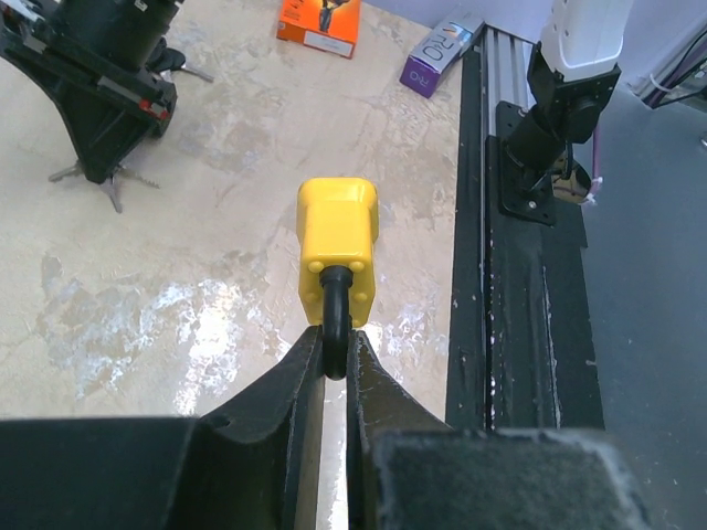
Is point 78,78 at a shallower depth than point 179,207? (Y/N)
Y
Straight-line distance, point 152,242 to point 635,248?
Just about 531 millimeters.
how far behind point 152,242, depth-wise, is point 635,248?
Close to 159 millimeters.
Point 106,247 or point 470,36: which one is farther away from the camera?
That would be point 470,36.
Is point 595,113 less than 1000 millimeters from the camera? (Y/N)
Y
